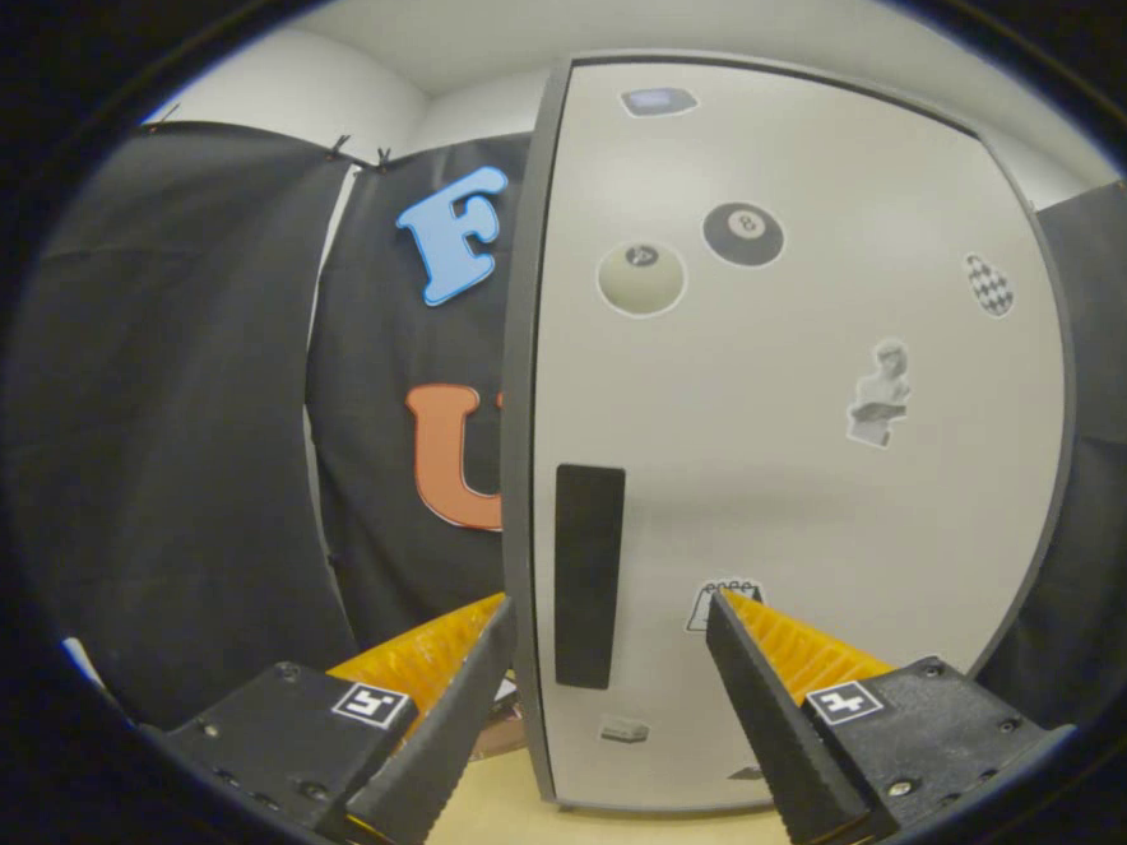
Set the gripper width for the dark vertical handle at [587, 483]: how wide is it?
3.4 centimetres
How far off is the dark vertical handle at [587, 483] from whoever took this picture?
20.9 centimetres
